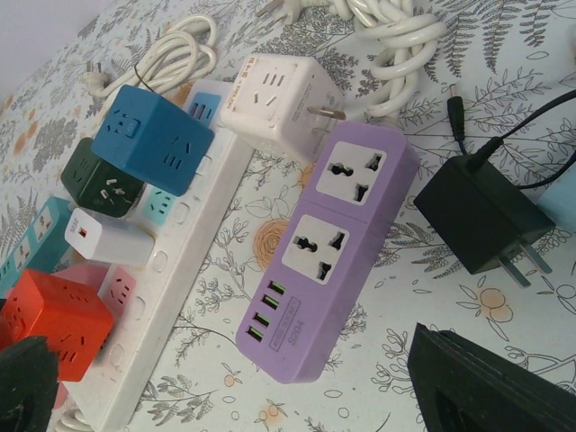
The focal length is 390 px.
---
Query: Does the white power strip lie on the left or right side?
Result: left
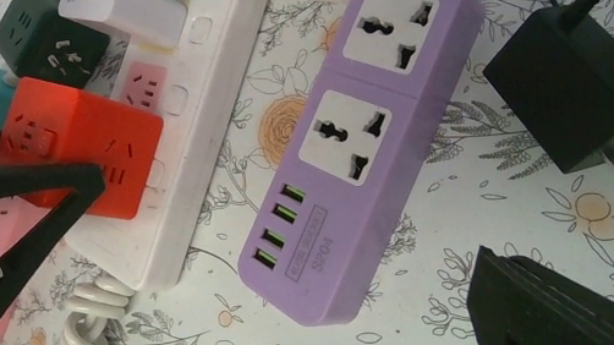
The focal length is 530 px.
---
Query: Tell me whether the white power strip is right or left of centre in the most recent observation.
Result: left
